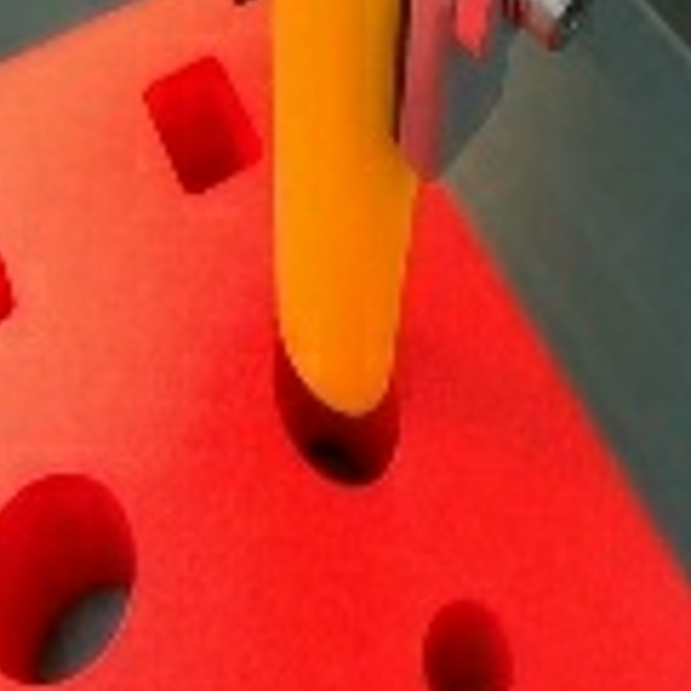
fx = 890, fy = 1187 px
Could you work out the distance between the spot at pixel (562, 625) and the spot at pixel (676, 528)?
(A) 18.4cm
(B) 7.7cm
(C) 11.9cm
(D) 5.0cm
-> B
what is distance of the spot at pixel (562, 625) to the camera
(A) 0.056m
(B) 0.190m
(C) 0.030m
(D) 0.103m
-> B
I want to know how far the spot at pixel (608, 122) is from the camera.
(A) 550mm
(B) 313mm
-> B
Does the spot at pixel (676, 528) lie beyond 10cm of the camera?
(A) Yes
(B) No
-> A
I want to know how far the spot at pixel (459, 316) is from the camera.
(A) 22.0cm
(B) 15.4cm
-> A
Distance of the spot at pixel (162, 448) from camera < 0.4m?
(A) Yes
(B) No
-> A
